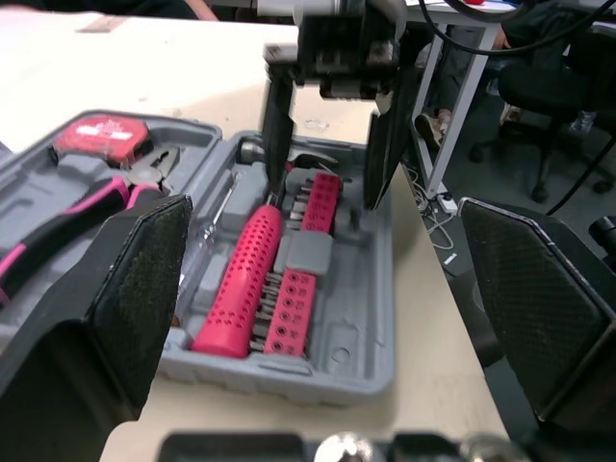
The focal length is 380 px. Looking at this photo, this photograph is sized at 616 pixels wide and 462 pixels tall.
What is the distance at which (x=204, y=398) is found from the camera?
0.17 meters

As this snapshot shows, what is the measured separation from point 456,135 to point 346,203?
3.640 ft

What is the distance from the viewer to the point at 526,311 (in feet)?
0.24

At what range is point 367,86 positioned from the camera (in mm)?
217

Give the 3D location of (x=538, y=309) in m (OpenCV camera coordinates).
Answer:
(0.042, 0.015, 0.069)

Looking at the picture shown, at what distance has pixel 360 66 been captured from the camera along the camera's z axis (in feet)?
0.66

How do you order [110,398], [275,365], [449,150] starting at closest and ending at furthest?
[110,398] → [275,365] → [449,150]

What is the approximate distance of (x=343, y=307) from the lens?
197mm

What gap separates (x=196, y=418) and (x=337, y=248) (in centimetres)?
11.5

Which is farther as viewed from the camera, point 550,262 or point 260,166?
point 260,166

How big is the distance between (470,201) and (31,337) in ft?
0.31

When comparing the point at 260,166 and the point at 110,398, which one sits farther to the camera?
the point at 260,166

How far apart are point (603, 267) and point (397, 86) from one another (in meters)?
0.16

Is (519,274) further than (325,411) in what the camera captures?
No

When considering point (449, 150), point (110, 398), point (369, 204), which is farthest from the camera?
point (449, 150)

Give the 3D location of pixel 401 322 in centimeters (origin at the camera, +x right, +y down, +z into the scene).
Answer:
(4.9, 4.9, 19.9)

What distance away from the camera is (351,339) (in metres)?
0.18

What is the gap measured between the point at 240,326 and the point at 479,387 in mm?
114

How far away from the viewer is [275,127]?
0.23 m

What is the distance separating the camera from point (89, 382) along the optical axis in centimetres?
5.9

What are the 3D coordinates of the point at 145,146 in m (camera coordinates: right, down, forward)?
(-0.123, -0.063, 0.284)

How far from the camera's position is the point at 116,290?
6.1 centimetres
